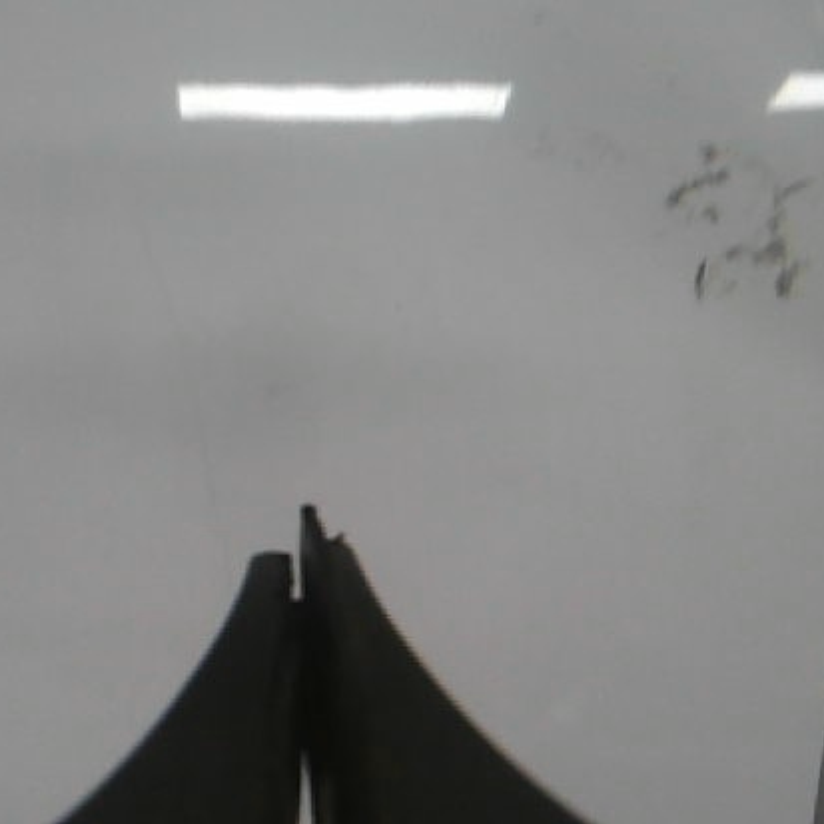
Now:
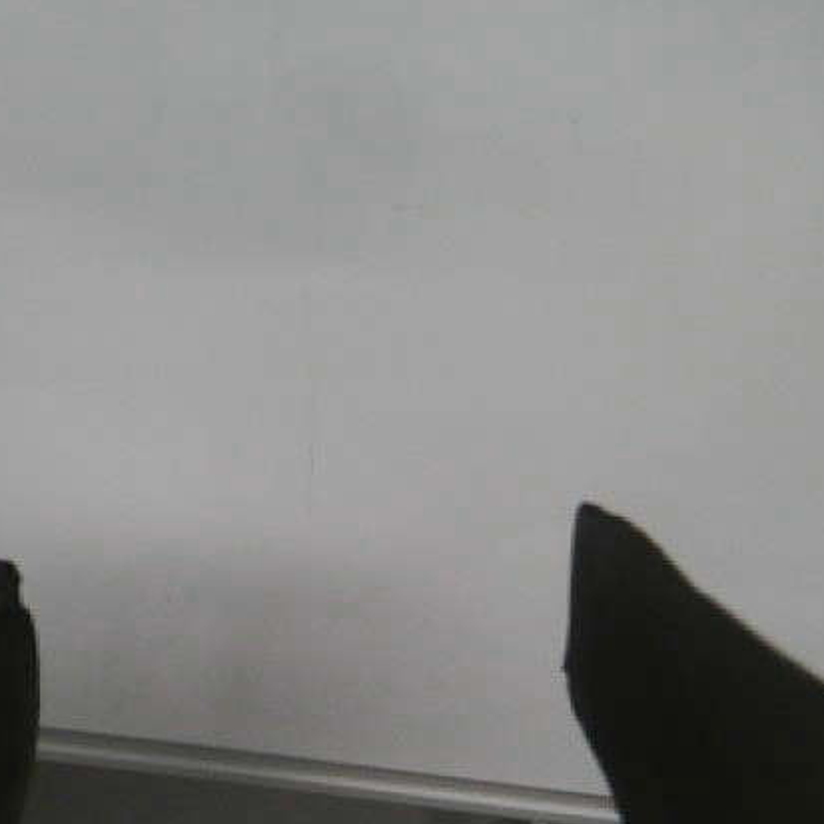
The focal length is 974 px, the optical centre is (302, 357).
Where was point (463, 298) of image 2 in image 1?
[355, 446]
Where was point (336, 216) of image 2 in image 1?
[239, 392]
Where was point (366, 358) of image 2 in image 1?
[284, 511]
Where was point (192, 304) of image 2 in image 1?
[130, 484]
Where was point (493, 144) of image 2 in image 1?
[355, 318]
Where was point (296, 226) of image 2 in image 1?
[208, 404]
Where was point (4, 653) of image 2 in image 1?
on the gripper
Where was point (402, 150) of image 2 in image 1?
[284, 332]
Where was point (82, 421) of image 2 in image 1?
[45, 608]
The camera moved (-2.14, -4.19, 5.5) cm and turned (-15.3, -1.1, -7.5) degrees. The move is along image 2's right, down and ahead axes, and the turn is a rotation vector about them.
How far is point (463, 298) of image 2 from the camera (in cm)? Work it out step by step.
In image 1: (355, 446)
Lens distortion: small
With the camera's turn undone = (355, 446) rotated by (15.3, 1.1, 7.5) degrees = (380, 192)
Disparity in y = 192 − 298 = -106 px
Pixels from centre = 192 − 357 = -165 px
Depth = (focal length × move down − pixels from centre × move ahead) ÷ disparity = (974 × (-4.19) − (-165) × 5.5) ÷ (-106) = (-4081.06 − (-907.5)) ÷ (-106) = -3173.56 ÷ (-106) = 29.9 cm
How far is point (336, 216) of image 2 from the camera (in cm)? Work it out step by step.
In image 1: (239, 392)
Lens distortion: small
With the camera's turn undone = (239, 392) rotated by (15.3, 1.1, 7.5) degrees = (270, 121)
Disparity in y = 121 − 216 = -95 px
Pixels from centre = 121 − 357 = -236 px
Depth = (focal length × move down − pixels from centre × move ahead) ÷ disparity = (974 × (-4.19) − (-236) × 5.5) ÷ (-95) = (-4081.06 − (-1298)) ÷ (-95) = -2783.06 ÷ (-95) = 29.3 cm
